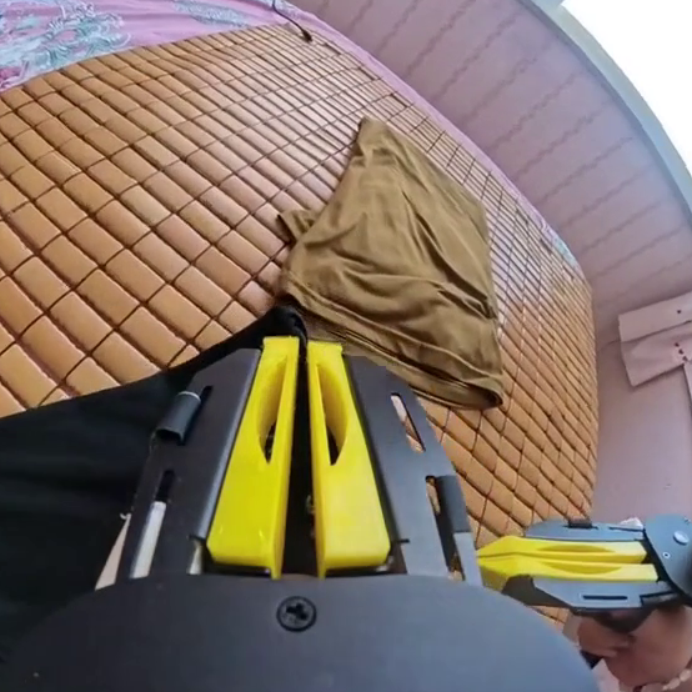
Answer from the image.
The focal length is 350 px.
Question: What is the depth value of the surface at (x=54, y=128)?
Answer: 20.6 centimetres

Question: What's the camera's distance to the surface at (x=34, y=445)?
Answer: 14.9 centimetres

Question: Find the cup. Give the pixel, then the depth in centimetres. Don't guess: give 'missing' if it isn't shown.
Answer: missing

